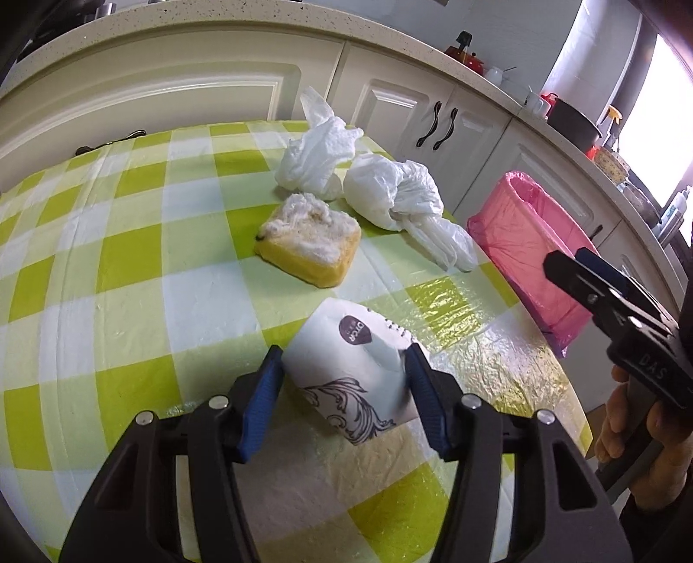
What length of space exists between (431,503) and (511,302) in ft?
0.699

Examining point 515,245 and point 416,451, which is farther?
point 515,245

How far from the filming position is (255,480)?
0.101 m

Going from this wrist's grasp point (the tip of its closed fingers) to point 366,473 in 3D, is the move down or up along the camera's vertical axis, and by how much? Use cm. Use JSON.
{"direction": "down", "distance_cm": 6.7}

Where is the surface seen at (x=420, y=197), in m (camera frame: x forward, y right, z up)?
(0.216, 0.065, 0.075)

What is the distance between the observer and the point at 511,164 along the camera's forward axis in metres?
0.651

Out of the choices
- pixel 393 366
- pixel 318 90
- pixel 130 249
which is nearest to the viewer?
pixel 393 366

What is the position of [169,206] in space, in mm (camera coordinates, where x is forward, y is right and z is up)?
(189, -153, 68)

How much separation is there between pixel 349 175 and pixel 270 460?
0.214 meters

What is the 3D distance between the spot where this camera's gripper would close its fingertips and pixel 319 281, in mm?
63

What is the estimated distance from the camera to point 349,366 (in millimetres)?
105

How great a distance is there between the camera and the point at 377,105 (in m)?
0.433

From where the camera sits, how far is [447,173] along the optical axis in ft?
2.329

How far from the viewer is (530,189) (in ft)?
1.135

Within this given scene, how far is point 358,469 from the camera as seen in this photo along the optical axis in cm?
11.9

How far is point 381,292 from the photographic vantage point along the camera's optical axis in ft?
0.651

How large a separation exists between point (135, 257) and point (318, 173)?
0.158 m

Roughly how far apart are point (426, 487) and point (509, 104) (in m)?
0.832

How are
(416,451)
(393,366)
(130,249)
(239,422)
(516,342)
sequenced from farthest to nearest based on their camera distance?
(516,342) > (130,249) > (416,451) > (393,366) > (239,422)

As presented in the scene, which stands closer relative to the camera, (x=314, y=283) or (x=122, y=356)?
(x=122, y=356)

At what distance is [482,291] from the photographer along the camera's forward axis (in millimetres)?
238

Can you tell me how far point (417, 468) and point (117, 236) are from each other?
0.891ft

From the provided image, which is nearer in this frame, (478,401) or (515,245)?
(478,401)

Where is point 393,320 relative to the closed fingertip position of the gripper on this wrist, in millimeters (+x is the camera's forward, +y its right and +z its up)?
(55, 35, 10)

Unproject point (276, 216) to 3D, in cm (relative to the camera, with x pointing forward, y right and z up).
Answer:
(17.5, -4.7, 4.7)

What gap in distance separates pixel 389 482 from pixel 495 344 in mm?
148

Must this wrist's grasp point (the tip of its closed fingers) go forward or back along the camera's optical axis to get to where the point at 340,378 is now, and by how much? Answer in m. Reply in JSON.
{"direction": "back", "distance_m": 0.028}
